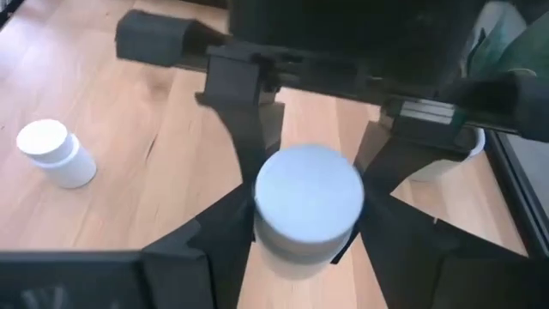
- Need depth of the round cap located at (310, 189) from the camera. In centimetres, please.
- 9.4 centimetres
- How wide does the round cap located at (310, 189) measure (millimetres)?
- 36 millimetres
